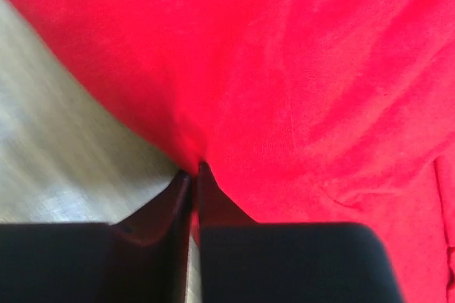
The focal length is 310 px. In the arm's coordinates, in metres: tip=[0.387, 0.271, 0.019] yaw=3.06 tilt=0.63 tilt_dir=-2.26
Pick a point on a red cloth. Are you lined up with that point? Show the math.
Red cloth: pixel (290, 61)
Going straight down, the gripper lands at: (193, 168)
Error right in the image ≈ 0.049 m
Error up in the image ≈ 0.047 m
Image right, in the arm's axes = (cos(yaw), sin(yaw)) = (cos(3.06), sin(3.06)) = (-0.997, 0.082)
Image up, in the arm's axes = (-sin(yaw), cos(yaw)) = (-0.082, -0.997)
Move = error right · image right + error up · image up = 0.049 · (-0.997, 0.082) + 0.047 · (-0.082, -0.997) = (-0.053, -0.043) m
Target = tip + move = (0.387, 0.271) + (-0.053, -0.043) = (0.334, 0.228) m
Length of the move = √((-0.053)² + (-0.043)²) = 0.068 m
Lined up (within 0.02 m)? 0.068 ≥ 0.02, so no
